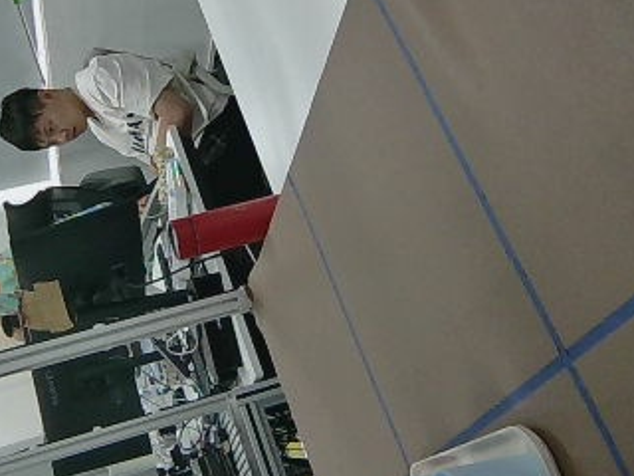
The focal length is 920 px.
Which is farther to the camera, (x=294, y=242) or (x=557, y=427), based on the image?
(x=294, y=242)

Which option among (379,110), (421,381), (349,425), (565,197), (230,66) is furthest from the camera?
(230,66)

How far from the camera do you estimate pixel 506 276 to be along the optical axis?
75.8cm

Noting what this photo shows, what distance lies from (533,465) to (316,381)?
571mm

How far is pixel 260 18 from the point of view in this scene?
1462 mm

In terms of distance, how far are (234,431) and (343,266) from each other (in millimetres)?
1065

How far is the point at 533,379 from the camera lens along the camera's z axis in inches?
30.02

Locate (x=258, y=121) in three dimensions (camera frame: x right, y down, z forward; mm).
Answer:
(-103, -205, 1613)

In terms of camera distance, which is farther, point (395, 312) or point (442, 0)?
point (395, 312)

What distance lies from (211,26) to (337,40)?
2.782 feet

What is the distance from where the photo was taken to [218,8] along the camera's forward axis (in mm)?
1664

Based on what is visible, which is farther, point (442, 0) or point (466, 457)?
point (466, 457)

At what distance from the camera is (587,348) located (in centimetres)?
68.0

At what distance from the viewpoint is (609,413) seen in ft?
2.228

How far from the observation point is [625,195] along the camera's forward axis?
59.5cm

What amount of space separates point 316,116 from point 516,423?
41.6cm

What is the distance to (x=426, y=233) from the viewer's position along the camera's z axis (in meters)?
0.870

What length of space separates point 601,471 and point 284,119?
88.2cm

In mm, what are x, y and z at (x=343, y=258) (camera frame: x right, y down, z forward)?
(31, 24, 1088)

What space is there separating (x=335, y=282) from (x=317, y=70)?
1.062 feet

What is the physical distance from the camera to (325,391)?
128.1 cm

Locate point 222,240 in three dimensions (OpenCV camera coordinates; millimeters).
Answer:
(-143, 5, 1394)

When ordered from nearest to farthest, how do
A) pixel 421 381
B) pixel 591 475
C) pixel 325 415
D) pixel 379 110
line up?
pixel 591 475 < pixel 379 110 < pixel 421 381 < pixel 325 415
